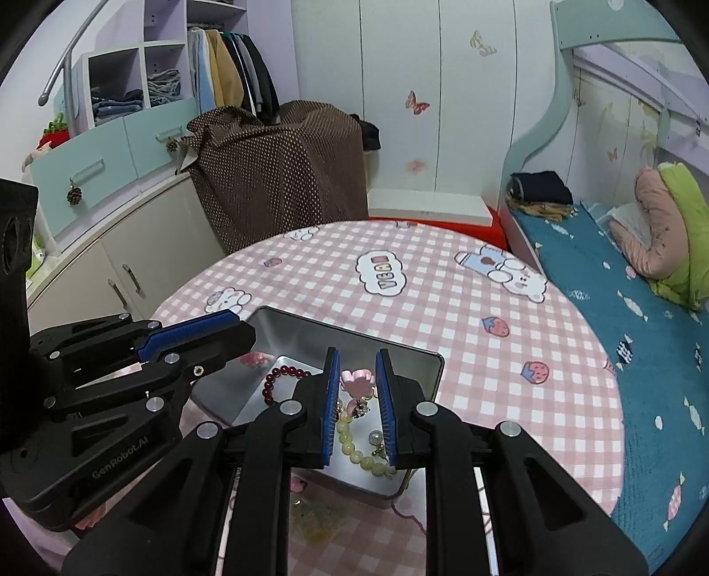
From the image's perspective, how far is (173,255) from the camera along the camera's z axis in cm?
78.4

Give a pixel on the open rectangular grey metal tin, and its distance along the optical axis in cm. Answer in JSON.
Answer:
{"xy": [399, 352], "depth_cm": 17.2}

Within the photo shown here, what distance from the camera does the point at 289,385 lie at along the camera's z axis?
0.223 m

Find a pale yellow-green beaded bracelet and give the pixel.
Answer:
[354,452]

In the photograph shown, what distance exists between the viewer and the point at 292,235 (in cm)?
43.4

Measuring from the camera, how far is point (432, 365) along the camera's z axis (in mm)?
164

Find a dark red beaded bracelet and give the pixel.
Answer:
(276, 374)

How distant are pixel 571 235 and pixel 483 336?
1.101 m

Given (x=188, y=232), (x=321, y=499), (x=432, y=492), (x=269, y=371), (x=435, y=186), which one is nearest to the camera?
(x=432, y=492)

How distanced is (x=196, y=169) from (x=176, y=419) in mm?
1005

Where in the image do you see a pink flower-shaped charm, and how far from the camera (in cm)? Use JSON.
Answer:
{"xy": [358, 381], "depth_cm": 12.2}

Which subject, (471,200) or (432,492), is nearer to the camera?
(432,492)

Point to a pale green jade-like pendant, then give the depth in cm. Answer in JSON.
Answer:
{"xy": [317, 516], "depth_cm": 13.2}

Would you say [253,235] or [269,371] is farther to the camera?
[253,235]

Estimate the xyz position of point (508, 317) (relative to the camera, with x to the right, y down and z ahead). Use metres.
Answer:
(0.168, 0.031, 0.265)

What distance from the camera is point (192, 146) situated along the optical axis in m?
0.745

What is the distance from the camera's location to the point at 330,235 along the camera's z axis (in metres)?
0.423

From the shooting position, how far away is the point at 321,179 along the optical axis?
31.04 inches

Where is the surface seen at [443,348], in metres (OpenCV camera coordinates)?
(0.084, 0.057, 0.244)

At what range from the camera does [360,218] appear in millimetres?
1139

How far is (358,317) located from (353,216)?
2.804 ft

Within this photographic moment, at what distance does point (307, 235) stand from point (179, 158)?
0.764 m
